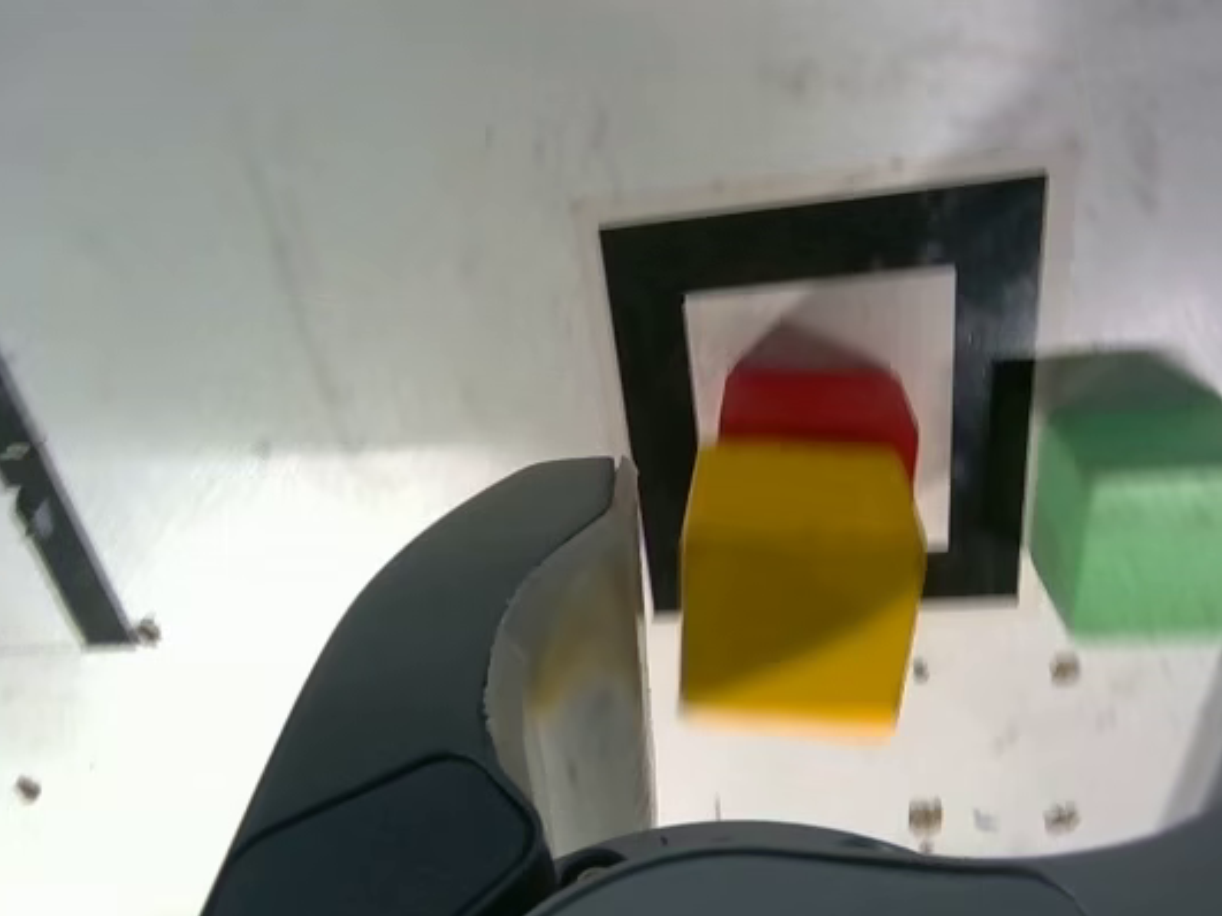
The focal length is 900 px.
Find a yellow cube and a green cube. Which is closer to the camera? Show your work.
Yellow cube: pixel (802, 578), depth ≈ 15.1 cm
Green cube: pixel (1161, 516), depth ≈ 17.9 cm
Depths: 15.1 < 17.9
Answer: yellow cube
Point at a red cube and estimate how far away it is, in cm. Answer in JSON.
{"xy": [820, 403], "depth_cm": 19.1}
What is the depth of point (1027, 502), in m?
0.223
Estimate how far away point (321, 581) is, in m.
0.265
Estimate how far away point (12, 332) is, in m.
0.240
